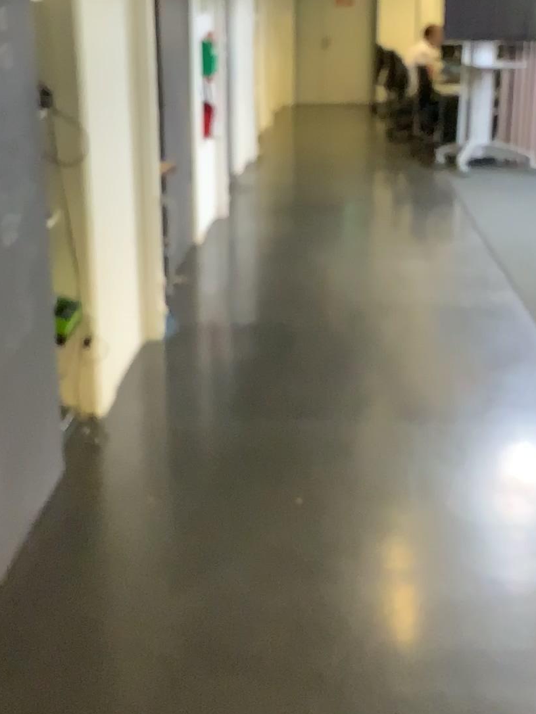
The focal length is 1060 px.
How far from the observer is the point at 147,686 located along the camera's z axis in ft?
8.63

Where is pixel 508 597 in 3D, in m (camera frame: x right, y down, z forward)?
(0.67, 0.67, 3.00)

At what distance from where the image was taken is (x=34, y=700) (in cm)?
257

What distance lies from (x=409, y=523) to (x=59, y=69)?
205 cm

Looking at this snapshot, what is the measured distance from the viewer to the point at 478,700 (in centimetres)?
257

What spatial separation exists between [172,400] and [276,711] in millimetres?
2093

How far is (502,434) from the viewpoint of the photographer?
4.09 metres

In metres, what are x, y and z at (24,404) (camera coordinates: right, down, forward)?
(-0.75, 0.15, 3.27)

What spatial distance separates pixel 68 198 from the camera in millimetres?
4032

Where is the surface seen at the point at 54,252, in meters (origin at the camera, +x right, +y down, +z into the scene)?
(-0.81, -0.40, 4.00)

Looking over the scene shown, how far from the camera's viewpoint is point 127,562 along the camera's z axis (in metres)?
3.19

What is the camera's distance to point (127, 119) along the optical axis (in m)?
4.41

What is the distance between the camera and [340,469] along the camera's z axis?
383 cm

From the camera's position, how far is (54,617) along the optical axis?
9.55 ft
